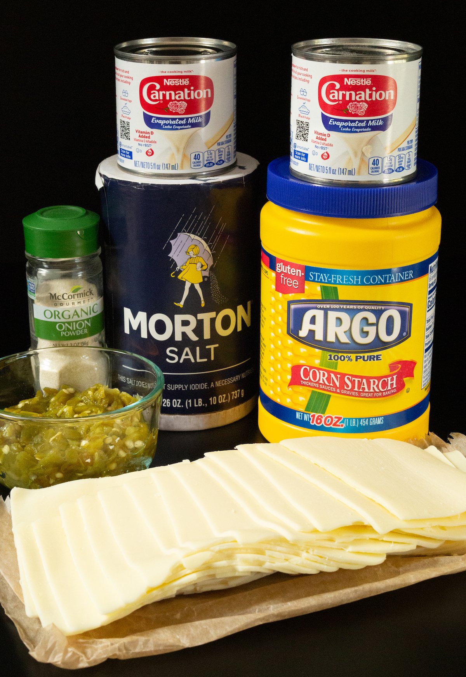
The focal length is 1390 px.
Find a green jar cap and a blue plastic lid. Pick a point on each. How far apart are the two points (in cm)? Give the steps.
Green jar cap: pixel (61, 232), depth ~ 76.1 cm
Blue plastic lid: pixel (351, 193), depth ~ 69.6 cm
Difference across the image ~ 15.3 cm
Depth difference = 76.1 - 69.6 = 6.5 cm
Total distance = sqrt(difference across the image**2 + depth difference**2) = sqrt(15.3**2 + 6.5**2) = 16.6 cm
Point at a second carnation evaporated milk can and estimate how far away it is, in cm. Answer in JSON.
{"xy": [355, 110], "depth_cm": 68.7}
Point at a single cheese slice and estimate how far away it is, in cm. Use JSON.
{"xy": [331, 486], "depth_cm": 65.7}
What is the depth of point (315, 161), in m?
0.705
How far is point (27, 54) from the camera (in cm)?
87.4
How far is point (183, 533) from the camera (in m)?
0.630
